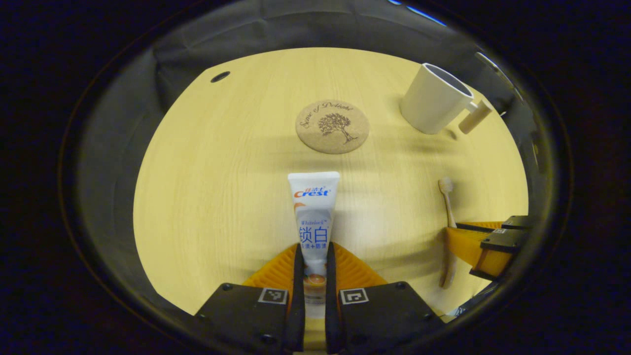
Looking through the camera, the round cork coaster at pixel [332, 126] is about 0.174 metres away.
The z-distance from the camera to the white cup at pixel [433, 99] is 0.122 metres.
In this photo, of point [202, 180] and point [289, 77], the more distant one is point [289, 77].
The camera is separated from point [189, 149] by 0.181 metres.
The distance separating the round cork coaster at pixel [332, 126] and the white cup at pixel [433, 99] is roughly 0.137 metres.
Relative to the camera, point [221, 113] sits at a depth of 0.200 metres.
Point [283, 220] has a depth from the camera of 0.148 metres.
